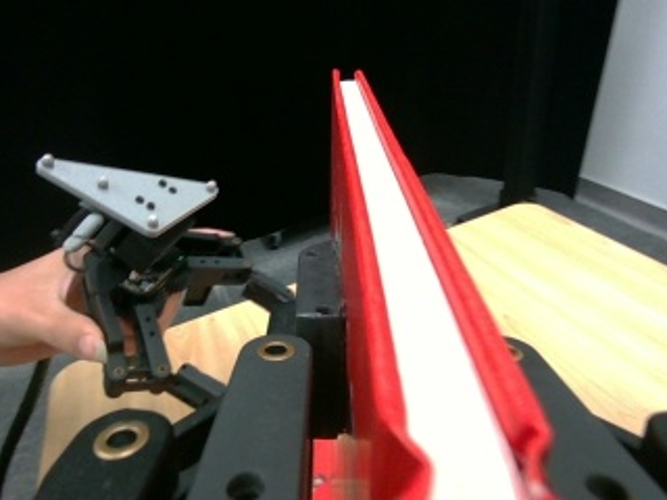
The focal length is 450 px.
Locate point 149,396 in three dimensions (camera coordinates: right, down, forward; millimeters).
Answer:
(-164, 131, 397)

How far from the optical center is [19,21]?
3.215 ft

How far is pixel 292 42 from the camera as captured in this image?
1.281 meters

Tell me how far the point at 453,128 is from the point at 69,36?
1.255 metres

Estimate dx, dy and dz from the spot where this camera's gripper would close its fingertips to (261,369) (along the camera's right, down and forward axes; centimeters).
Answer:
(-1.7, 1.1, -4.5)

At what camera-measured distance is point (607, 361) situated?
37.2 cm

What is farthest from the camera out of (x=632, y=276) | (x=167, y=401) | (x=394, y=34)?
(x=394, y=34)

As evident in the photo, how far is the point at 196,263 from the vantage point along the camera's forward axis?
0.986 ft

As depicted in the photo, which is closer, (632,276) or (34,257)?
(632,276)

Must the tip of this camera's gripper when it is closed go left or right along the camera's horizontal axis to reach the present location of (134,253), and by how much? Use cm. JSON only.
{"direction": "left", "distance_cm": 11.7}

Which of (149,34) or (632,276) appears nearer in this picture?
(632,276)

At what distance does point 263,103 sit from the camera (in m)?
1.335

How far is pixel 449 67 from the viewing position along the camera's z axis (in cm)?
157.5

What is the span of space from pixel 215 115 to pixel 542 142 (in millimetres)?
1053

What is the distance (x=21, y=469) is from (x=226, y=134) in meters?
1.048

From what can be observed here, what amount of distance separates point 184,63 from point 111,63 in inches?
6.98

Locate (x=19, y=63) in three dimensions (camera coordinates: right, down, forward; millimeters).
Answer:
(-722, -430, 1014)

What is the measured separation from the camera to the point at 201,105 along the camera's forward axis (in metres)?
1.250

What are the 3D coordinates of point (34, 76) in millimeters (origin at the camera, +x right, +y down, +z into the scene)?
(-704, -410, 1038)

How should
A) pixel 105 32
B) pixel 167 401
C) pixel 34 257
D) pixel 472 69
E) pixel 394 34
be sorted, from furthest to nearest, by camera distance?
pixel 472 69 → pixel 394 34 → pixel 34 257 → pixel 105 32 → pixel 167 401

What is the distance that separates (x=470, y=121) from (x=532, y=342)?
1.414 m

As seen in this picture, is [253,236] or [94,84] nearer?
[94,84]

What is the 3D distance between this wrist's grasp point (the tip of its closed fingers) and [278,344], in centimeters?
4.2

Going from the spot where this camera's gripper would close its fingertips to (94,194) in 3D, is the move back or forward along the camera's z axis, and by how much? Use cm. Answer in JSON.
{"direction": "forward", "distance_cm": 11.6}

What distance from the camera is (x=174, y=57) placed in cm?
115.5

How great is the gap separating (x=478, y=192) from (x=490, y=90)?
20.07 inches

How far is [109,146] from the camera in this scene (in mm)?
1189
